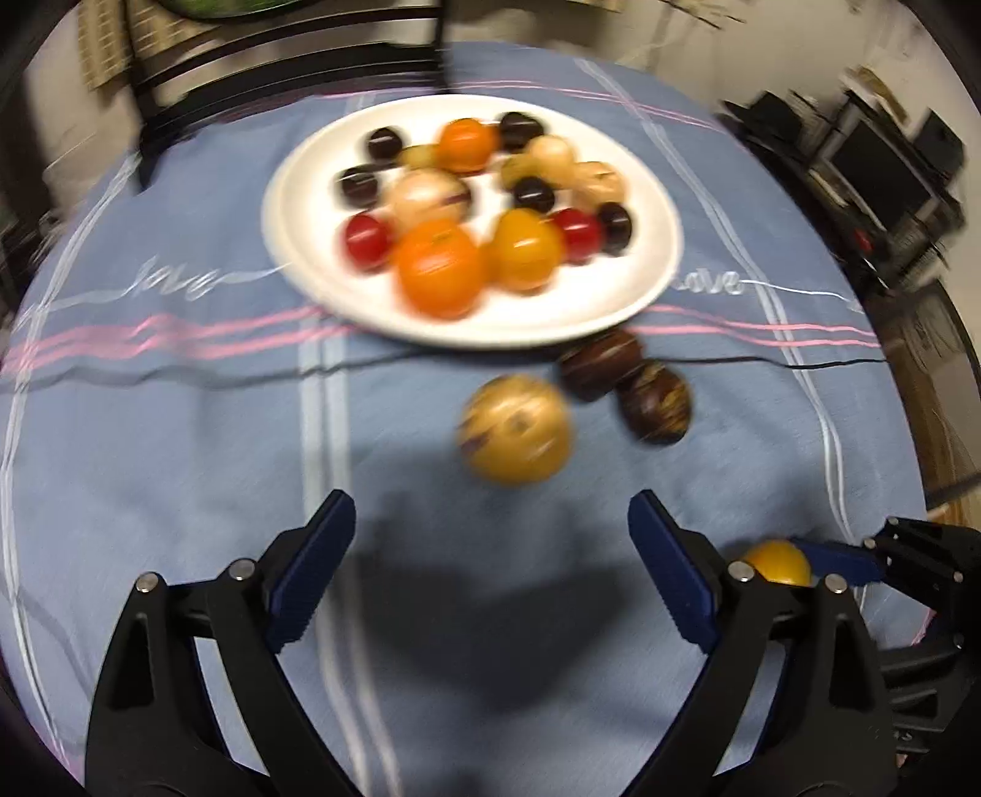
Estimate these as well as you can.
check: width of the tan round fruit < 2 centimeters?
=> No
Which one is deeper in the image, the blue striped tablecloth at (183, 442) or the white plate?
=> The white plate lies farther out.
